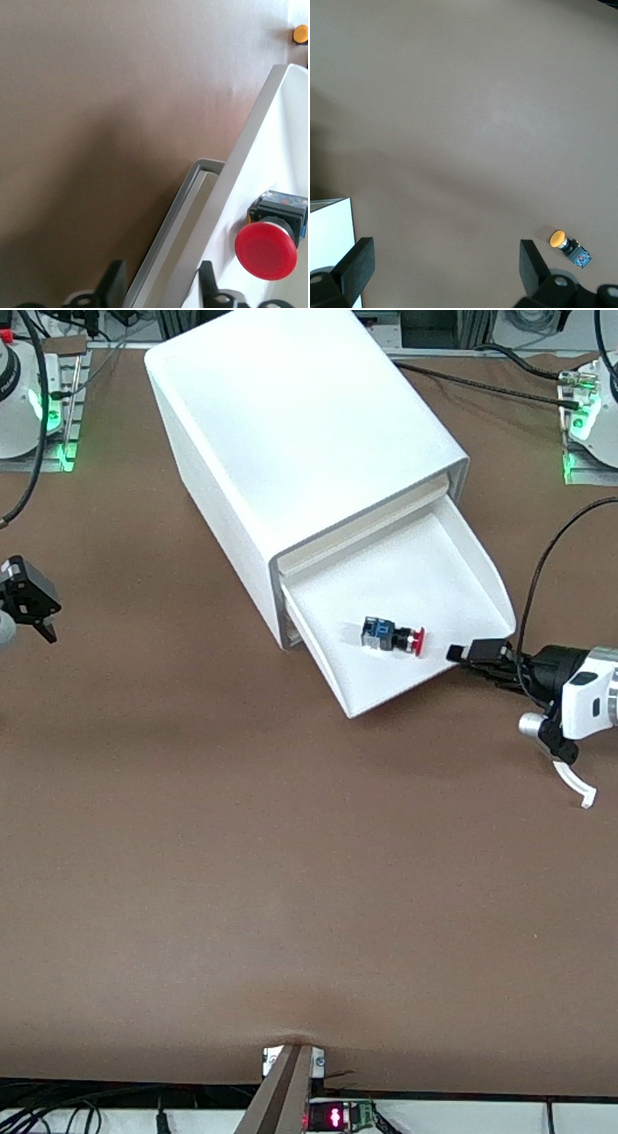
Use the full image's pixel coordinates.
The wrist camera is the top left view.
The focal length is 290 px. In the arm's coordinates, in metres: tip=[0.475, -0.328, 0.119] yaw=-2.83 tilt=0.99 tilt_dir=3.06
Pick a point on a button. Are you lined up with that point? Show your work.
Button: pixel (267, 245)
Going straight down, the gripper lands at: (37, 209)
Gap right in the image ≈ 0.061 m
Gap up in the image ≈ -0.003 m
Image right, in the arm's axes = (cos(yaw), sin(yaw)) = (cos(-2.83), sin(-2.83)) = (-0.952, -0.307)
Image up, in the arm's axes = (-sin(yaw), cos(yaw)) = (0.307, -0.952)
Move = gap right * image right + gap up * image up = 0.061 * (-0.952, -0.307) + (-0.003) * (0.307, -0.952) = (-0.059, -0.016) m
Target = tip + move = (0.475, -0.328) + (-0.059, -0.016) = (0.416, -0.344) m
Distance to move = sqrt((-0.059)^2 + (-0.016)^2) = 0.061 m
Lined up (within 0.02 m)? 0.061 >= 0.02, so no
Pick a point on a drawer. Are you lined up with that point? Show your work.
Drawer: pixel (297, 134)
Going straight down, the gripper lands at: (37, 209)
Gap right in the image ≈ 0.198 m
Gap up in the image ≈ 0.034 m
Image right, in the arm's axes = (cos(yaw), sin(yaw)) = (cos(-2.83), sin(-2.83)) = (-0.952, -0.307)
Image up, in the arm's axes = (-sin(yaw), cos(yaw)) = (0.307, -0.952)
Move = gap right * image right + gap up * image up = 0.198 * (-0.952, -0.307) + 0.034 * (0.307, -0.952) = (-0.178, -0.093) m
Target = tip + move = (0.475, -0.328) + (-0.178, -0.093) = (0.297, -0.421) m
Distance to move = sqrt((-0.178)^2 + (-0.093)^2) = 0.201 m
Lined up (within 0.02 m)? 0.201 >= 0.02, so no
